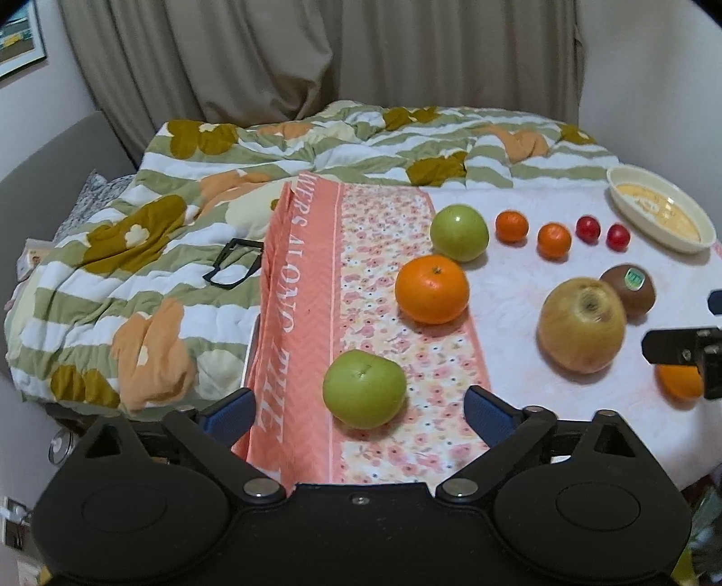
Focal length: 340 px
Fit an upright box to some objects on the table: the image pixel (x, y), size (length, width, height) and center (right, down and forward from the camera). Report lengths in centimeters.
1. green apple: [363, 390], [4.6, 4.1, 4.5], [0.3, 6.7, 20.6] cm
2. orange fruit: [430, 289], [5.5, 4.0, 4.3], [5.5, 0.4, 25.9] cm

